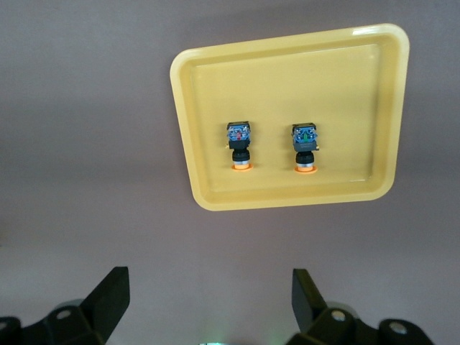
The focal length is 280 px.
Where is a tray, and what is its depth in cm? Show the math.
Location: (287, 86)
Edges: (182, 137), (403, 108)
Size in the image = √((403 − 182)² + (137 − 108)²) = 223 px
Real size ≈ 33.8 cm
Distance = focal length × real size ÷ size in the image = 280 × 33.8 ÷ 223 = 42.4 cm
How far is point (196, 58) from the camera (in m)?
0.400
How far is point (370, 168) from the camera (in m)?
0.472
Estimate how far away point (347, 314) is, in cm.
10.4
